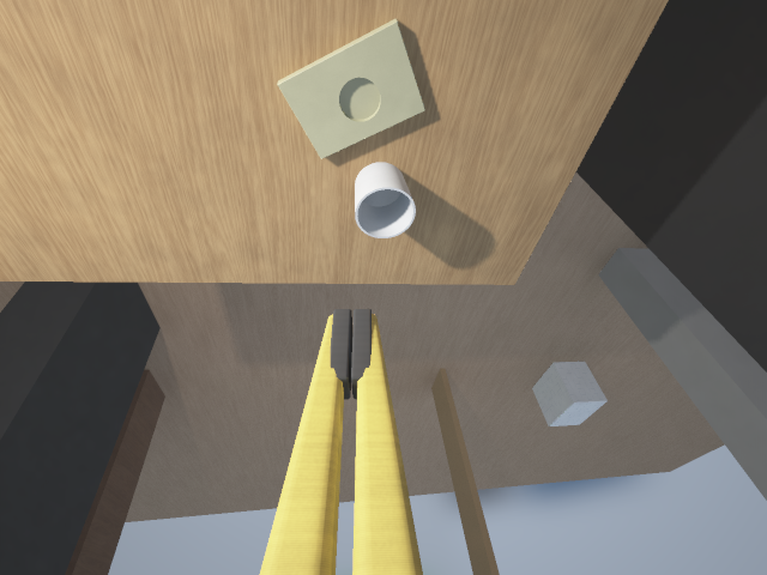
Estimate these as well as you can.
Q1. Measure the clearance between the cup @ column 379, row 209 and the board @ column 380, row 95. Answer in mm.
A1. 27

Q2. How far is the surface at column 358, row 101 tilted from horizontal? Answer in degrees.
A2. 0

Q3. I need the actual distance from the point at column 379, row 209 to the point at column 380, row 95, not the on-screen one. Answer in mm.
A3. 107

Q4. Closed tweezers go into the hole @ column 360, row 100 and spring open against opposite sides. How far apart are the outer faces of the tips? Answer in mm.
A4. 33

